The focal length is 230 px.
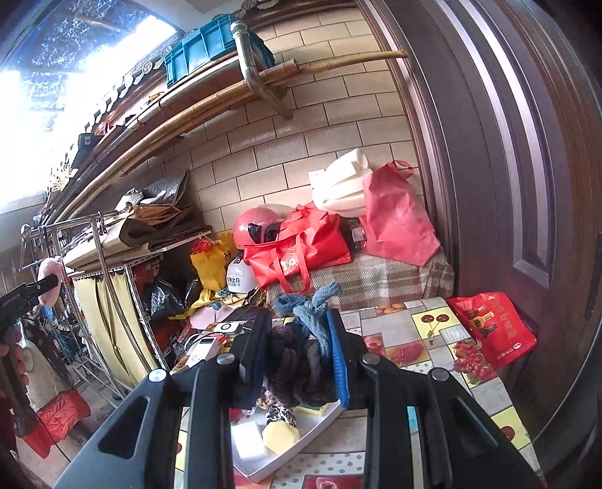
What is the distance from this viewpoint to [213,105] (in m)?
0.705

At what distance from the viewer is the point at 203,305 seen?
1094 millimetres

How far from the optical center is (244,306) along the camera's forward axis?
1.006m

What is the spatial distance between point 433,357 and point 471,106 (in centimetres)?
82.9

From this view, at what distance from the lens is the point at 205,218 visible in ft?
4.253

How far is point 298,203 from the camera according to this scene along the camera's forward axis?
1155 mm

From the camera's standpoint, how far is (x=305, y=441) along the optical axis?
0.311 meters

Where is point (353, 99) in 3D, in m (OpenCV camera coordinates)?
(0.271, -0.774, 0.946)

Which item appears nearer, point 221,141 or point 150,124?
point 150,124

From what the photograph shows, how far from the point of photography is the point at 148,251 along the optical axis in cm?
84.1

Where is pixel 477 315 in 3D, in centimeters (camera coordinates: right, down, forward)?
(62.6, 21.2, 61.8)

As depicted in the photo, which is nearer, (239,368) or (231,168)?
(239,368)

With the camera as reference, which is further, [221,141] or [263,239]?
[221,141]

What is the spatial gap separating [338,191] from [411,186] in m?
0.381

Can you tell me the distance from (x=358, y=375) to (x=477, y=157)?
2.846ft

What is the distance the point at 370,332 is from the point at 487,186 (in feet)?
2.138

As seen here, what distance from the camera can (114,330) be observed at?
1.155 m
